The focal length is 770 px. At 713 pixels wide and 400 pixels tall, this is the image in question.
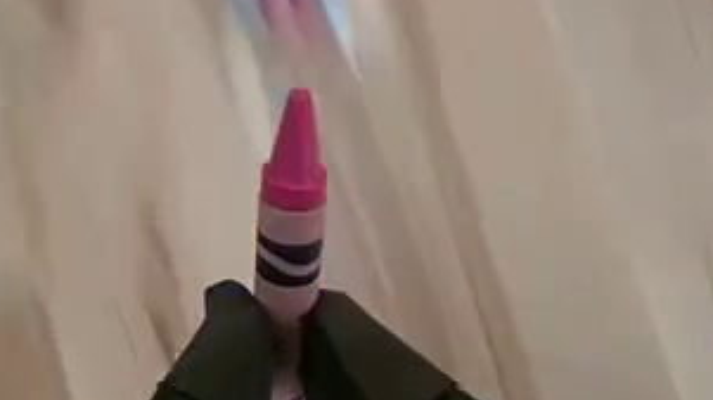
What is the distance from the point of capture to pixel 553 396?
22.6 cm

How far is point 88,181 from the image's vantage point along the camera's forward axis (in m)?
0.256

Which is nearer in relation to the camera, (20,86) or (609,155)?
(609,155)

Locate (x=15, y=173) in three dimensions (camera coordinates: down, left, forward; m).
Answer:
(-0.009, 0.123, 0.260)

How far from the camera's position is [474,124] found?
240mm

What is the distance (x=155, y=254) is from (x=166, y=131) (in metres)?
0.042

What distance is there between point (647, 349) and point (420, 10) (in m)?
0.118

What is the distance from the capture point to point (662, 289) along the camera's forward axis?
0.742ft

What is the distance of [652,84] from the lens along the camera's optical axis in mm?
234

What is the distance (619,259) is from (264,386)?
0.174 metres

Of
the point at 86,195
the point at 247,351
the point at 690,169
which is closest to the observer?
the point at 247,351

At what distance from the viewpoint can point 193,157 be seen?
0.251 meters

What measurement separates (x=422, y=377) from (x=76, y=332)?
0.200m

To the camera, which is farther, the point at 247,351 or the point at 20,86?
the point at 20,86

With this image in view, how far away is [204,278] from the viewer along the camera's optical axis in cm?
24.5

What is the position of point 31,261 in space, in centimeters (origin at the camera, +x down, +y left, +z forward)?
(2.2, 11.4, 25.5)

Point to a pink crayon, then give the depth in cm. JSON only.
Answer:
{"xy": [287, 240], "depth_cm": 9.5}

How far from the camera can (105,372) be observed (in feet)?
0.805
